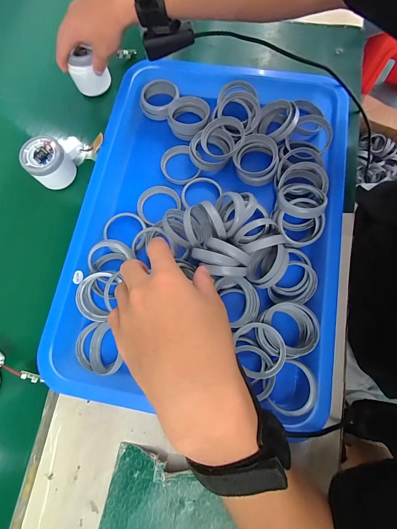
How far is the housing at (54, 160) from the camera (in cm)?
40.4
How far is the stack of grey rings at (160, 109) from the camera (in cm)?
41.7
